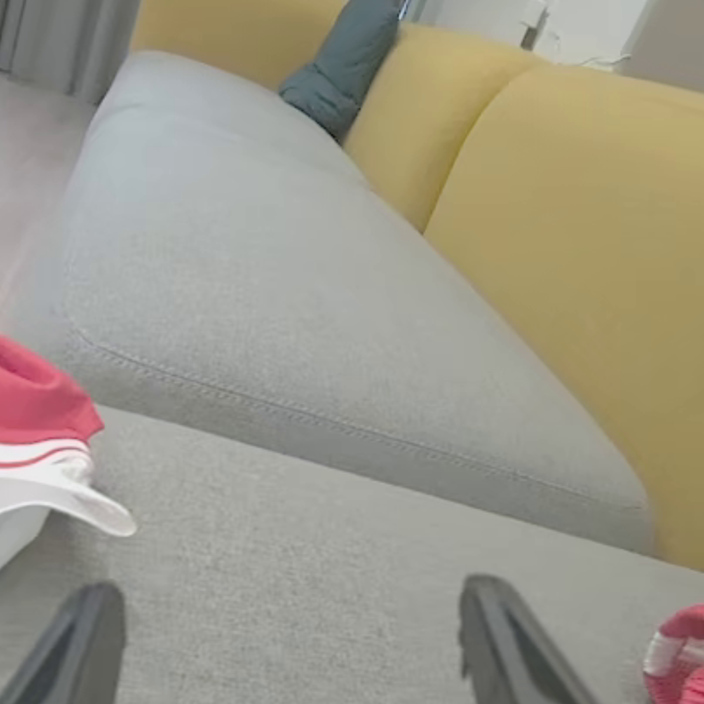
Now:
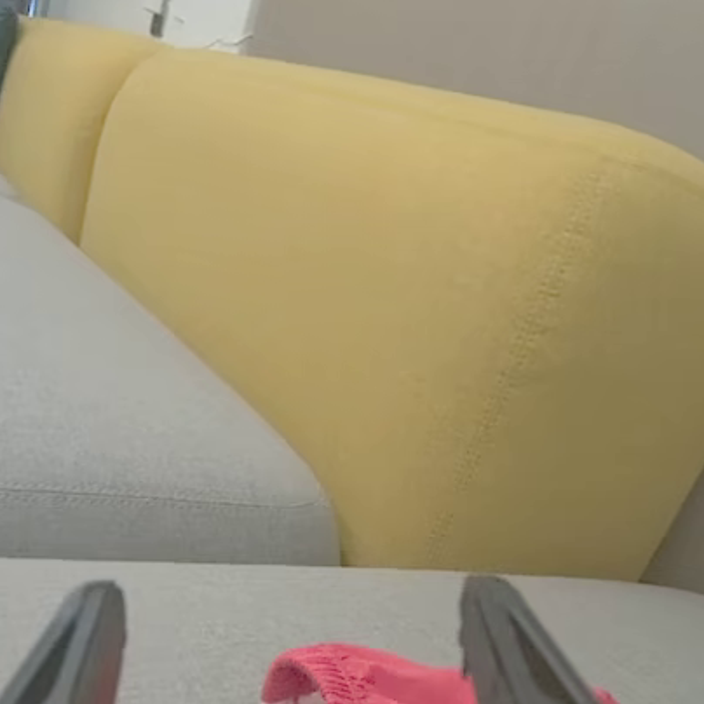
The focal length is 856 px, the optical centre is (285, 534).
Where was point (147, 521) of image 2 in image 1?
[491, 489]
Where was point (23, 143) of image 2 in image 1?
[384, 140]
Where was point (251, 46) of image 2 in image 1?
[628, 67]
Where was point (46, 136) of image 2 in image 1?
[408, 136]
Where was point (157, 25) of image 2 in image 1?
[529, 39]
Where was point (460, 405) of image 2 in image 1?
out of view
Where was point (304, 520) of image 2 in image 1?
[628, 521]
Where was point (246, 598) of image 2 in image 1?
[603, 561]
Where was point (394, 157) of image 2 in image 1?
out of view
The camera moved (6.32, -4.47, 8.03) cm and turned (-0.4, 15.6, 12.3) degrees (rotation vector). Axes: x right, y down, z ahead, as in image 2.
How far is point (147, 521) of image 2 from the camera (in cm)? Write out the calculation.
Same point in image 1: (491, 489)
Lens distortion: small
With the camera's turn undone = (491, 489) rotated by (0.4, -15.6, -12.3) degrees = (241, 467)
Parallax in x = 241 - 147 = 94 px
Pixels from centre = 241 - 285 = -44 px
Depth = (focal length * move right - pixels from centre * move ahead) / parallax = (856 * 6.32 - (-44) * 8.03) / 94 = (5409.92 - (-353.32)) / 94 = 5763.24 / 94 = 61.3 cm
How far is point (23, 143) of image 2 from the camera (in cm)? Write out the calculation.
Same point in image 1: (384, 140)
Lens distortion: small
With the camera's turn undone = (384, 140) rotated by (0.4, -15.6, -12.3) degrees = (62, 138)
Parallax in x = 62 - 23 = 39 px
Pixels from centre = 62 - 285 = -223 px
Depth = (focal length * move right - pixels from centre * move ahead) / parallax = (856 * 6.32 - (-223) * 8.03) / 39 = (5409.92 - (-1790.69)) / 39 = 7200.61 / 39 = 184.6 cm
